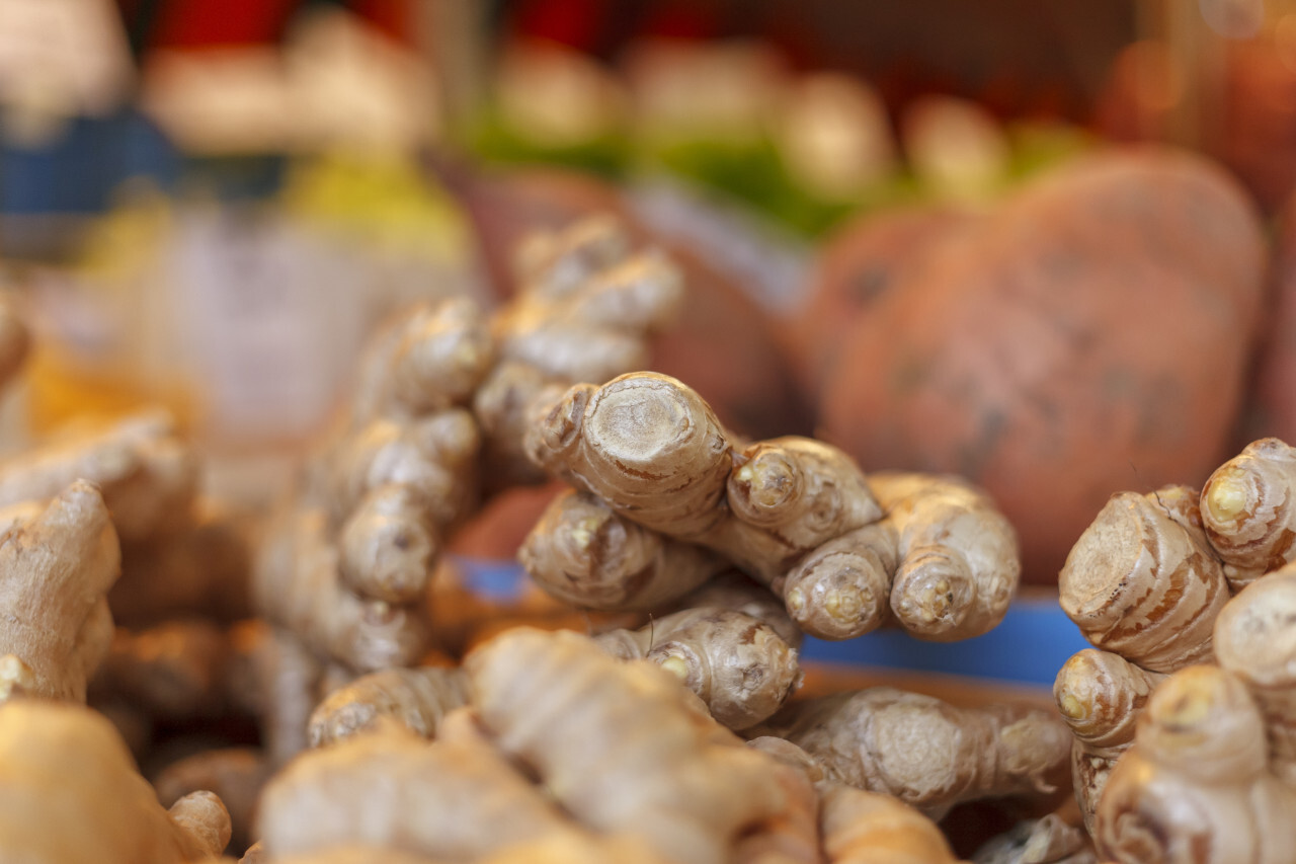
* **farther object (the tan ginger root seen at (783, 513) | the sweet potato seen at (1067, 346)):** The sweet potato.
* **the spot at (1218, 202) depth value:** 19.3 in.
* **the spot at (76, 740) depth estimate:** 11.1 in.
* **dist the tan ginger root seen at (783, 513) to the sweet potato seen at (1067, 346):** 6.3 in.
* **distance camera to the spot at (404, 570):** 15.1 in.
